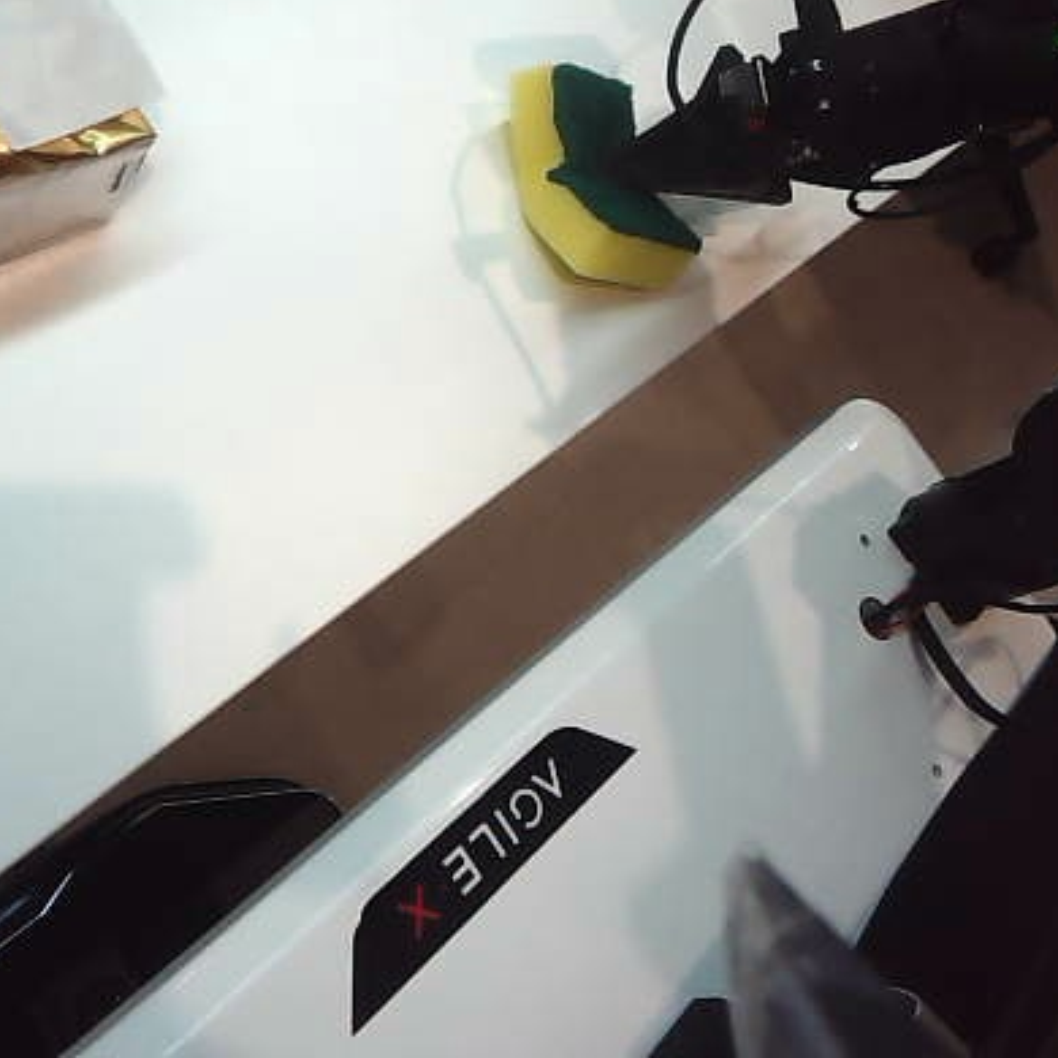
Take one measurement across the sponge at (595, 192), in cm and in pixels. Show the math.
True size ≈ 10.6 cm
Endpoints: (538, 68), (639, 285)
Size in the image = √((639 - 538)² + (285 - 68)²) = 239 px
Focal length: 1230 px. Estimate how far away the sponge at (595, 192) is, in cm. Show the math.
Depth = focal length × true size / size in the image = 1230 × 10.6 / 239 = 54.6 cm
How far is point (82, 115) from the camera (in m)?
0.391
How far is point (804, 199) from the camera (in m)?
0.649
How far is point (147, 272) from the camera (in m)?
0.446
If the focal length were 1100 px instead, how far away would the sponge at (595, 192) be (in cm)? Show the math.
Depth = focal length × true size / size in the image = 1100 × 10.6 / 239 = 48.8 cm
